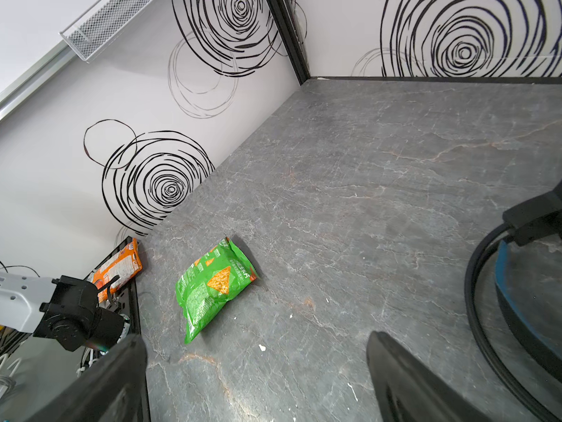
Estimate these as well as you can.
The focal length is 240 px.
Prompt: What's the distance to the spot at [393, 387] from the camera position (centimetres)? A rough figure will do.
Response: It's 8 cm away.

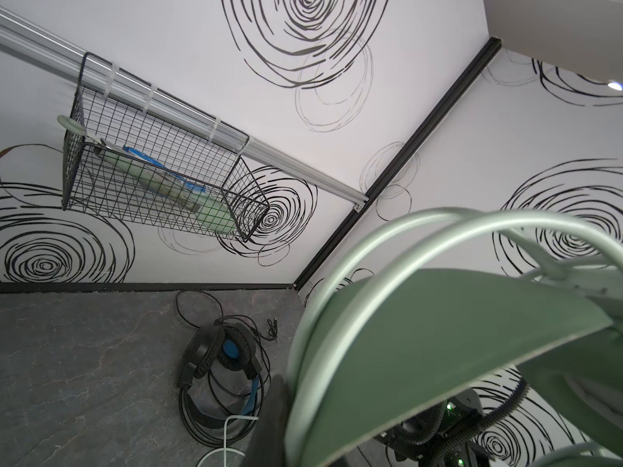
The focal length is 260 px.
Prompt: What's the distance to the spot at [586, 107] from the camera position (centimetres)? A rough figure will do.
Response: It's 63 cm away.

